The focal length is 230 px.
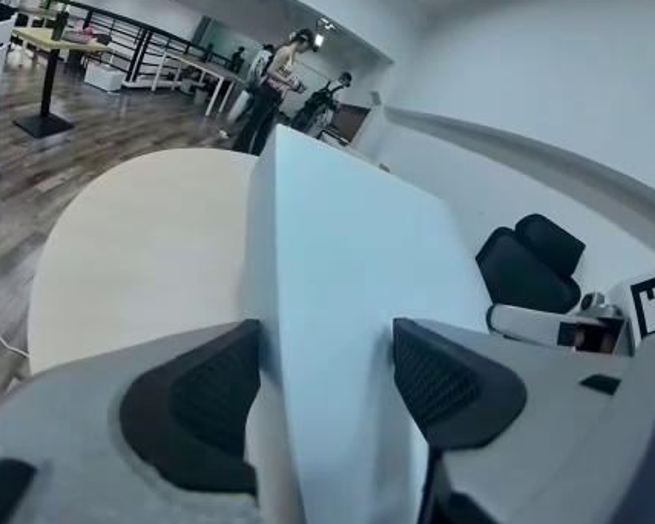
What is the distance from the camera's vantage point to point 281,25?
305.4cm

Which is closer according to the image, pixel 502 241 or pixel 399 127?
pixel 502 241

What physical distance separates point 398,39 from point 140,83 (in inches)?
155.26

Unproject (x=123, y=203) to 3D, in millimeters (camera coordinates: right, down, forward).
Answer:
(-308, -72, 275)

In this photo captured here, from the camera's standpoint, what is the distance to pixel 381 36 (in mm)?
2100

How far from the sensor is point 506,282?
36.46 inches

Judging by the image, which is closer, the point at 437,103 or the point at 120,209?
the point at 120,209

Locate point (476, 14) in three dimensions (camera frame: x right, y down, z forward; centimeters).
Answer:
(157.2, -238.0, 124.5)

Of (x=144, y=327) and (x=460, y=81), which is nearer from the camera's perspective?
(x=144, y=327)

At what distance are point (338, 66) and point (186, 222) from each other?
19.057ft

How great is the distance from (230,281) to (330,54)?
588.6 centimetres

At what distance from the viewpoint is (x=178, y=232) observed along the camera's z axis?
0.31 meters

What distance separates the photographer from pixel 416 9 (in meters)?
1.85

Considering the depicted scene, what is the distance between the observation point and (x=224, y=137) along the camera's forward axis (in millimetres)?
2688

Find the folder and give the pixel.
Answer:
(345, 247)

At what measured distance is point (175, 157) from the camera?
427mm

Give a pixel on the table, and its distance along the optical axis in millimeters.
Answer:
(131,247), 246 millimeters

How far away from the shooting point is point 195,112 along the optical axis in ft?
9.21

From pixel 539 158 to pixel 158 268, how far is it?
165.1 cm
